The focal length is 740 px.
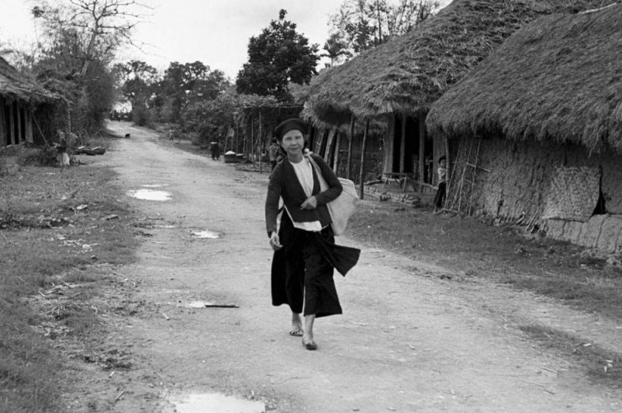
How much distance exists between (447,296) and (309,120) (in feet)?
56.8

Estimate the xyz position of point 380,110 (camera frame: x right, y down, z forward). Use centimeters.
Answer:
(141, -195, 1509)

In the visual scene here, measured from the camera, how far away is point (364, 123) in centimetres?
1867

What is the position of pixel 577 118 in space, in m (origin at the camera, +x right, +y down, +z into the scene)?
(3.50, -1.16, 9.81)

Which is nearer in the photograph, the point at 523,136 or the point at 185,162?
the point at 523,136

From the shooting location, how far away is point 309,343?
5237 millimetres

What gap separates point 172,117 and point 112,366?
65103mm

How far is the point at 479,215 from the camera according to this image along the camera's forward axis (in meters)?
13.3

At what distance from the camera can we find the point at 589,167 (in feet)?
34.4

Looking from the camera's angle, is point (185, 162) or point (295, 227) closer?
point (295, 227)

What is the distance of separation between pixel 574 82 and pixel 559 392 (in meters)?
7.26

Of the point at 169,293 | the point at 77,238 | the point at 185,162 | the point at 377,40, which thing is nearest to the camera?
the point at 169,293

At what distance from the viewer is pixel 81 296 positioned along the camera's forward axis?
6.59 meters

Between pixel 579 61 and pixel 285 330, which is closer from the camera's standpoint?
pixel 285 330

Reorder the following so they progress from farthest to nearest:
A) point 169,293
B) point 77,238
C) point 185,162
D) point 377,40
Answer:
point 377,40 > point 185,162 > point 77,238 > point 169,293

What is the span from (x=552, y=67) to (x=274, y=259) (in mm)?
7995

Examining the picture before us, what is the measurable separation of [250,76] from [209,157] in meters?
5.95

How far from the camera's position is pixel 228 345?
209 inches

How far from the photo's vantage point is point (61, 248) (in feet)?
28.8

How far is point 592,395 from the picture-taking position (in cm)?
453

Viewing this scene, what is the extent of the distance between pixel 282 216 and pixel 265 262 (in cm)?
326

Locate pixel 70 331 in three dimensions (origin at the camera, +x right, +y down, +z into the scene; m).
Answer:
(-1.80, 0.93, 5.51)

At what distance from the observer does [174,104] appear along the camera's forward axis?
69.7m
